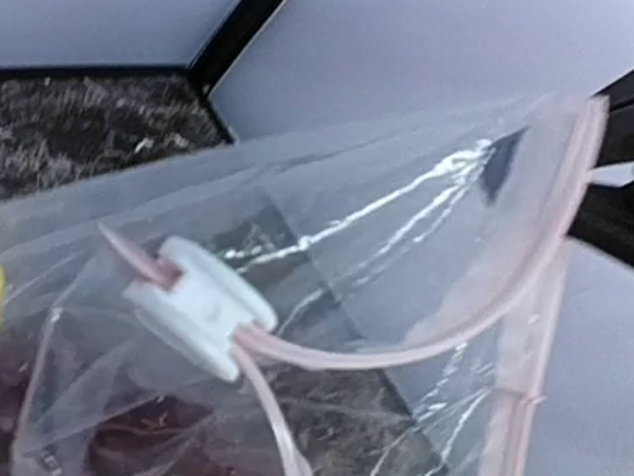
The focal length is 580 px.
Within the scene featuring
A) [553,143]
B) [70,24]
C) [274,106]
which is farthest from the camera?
[274,106]

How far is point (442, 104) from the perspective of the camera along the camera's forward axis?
577 millimetres

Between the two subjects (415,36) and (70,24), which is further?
(415,36)

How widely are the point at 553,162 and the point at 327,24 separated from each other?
544 mm

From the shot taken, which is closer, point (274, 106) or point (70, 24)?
point (70, 24)

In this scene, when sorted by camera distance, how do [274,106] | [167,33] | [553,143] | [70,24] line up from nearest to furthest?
[553,143], [70,24], [167,33], [274,106]

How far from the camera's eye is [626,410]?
1.708 feet

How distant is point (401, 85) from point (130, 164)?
290mm

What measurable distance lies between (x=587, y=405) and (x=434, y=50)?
39.9cm

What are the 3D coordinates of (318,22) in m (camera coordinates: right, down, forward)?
(0.004, -0.246, 0.638)

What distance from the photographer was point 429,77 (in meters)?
0.579

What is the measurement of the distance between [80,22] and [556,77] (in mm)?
467

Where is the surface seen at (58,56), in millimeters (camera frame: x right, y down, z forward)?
(-266, -185, 540)

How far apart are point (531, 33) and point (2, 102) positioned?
1.629 feet

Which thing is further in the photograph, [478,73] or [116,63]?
[116,63]

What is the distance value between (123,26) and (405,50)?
0.302m

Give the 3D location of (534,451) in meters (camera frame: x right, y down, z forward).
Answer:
(0.241, 0.236, 0.587)

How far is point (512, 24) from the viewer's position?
51.7cm

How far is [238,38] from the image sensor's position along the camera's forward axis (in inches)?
26.70

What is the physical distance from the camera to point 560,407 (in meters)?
0.563

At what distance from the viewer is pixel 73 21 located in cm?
51.3

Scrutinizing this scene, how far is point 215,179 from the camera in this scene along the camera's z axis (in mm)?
593

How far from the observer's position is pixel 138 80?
601mm
